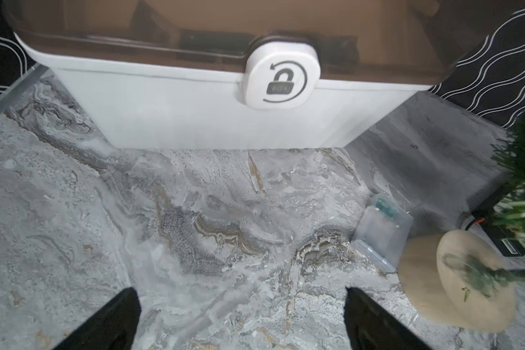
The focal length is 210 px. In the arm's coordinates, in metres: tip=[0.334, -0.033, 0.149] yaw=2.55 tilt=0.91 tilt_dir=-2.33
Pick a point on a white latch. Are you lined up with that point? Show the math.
White latch: at (282, 68)
Where the gripper would land if it went straight down: (213, 293)
Error right in the image ≈ 0.023 m
Error up in the image ≈ 0.126 m
Image right, in the arm's axes = (cos(yaw), sin(yaw)) = (cos(2.55), sin(2.55)) = (-0.830, 0.558)
Image up, in the arm's axes = (-sin(yaw), cos(yaw)) = (-0.558, -0.830)
Move = error right * image right + error up * image up = 0.023 * (-0.830, 0.558) + 0.126 * (-0.558, -0.830) = (-0.089, -0.092) m
New position = tip + move = (0.334, -0.033) + (-0.089, -0.092) = (0.245, -0.125) m
Length of the move = sqrt((-0.089)^2 + (-0.092)^2) = 0.128 m
Lined up (within 0.02 m)? 0.128 >= 0.02, so no
